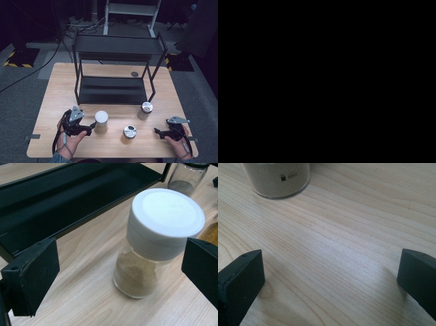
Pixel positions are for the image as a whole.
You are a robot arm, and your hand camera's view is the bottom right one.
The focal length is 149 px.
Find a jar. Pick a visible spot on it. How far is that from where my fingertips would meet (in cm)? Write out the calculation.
Where the fingertips would meet: at (327, 253), depth ≈ 11.2 cm
Jar: at (277, 176), depth ≈ 14.2 cm
Forward = object depth - fingertip depth = 14.2 - 11.2 = 3.0 cm
Right of the fingertips ≈ -4.6 cm
Down from the fingertips ≈ -7.3 cm
Straight-line distance = sqrt(forward^2 + right^2 + down^2) = sqrt(3.0^2 + (-4.6)^2 + (-7.3)^2) = 9.1 cm
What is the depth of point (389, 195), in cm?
16.6
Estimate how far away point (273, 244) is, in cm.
13.9
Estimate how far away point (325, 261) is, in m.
0.130
